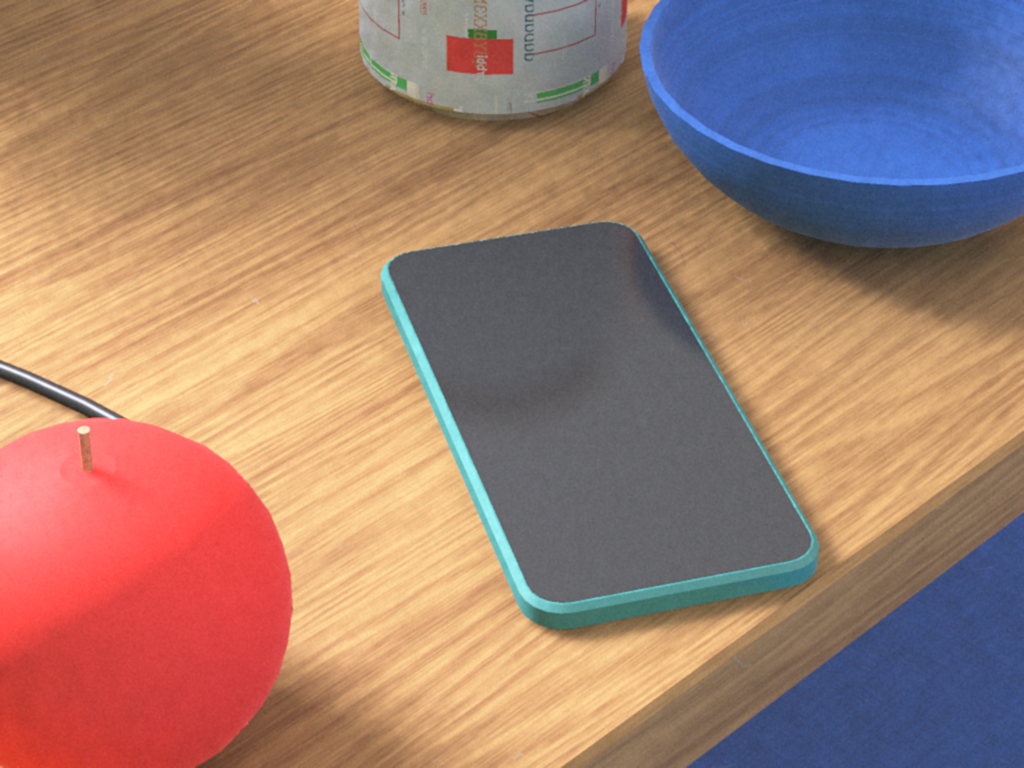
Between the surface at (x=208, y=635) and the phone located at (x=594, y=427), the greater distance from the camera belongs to the phone located at (x=594, y=427).
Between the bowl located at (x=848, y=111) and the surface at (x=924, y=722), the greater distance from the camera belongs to the surface at (x=924, y=722).
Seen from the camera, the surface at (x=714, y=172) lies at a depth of 75.3 cm.
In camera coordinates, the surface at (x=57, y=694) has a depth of 56.0 cm.
